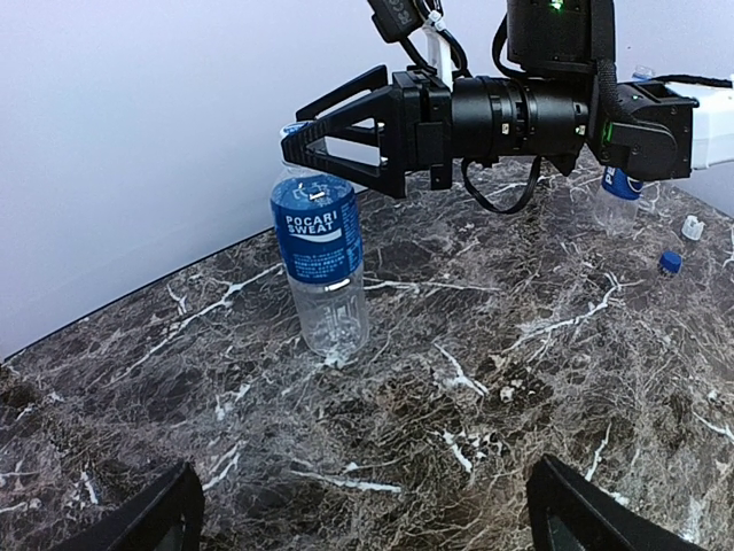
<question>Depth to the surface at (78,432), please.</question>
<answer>Around 11.9 inches</answer>
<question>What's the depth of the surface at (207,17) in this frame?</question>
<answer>Around 14.6 inches</answer>
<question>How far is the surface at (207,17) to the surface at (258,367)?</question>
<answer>Around 15.7 inches</answer>
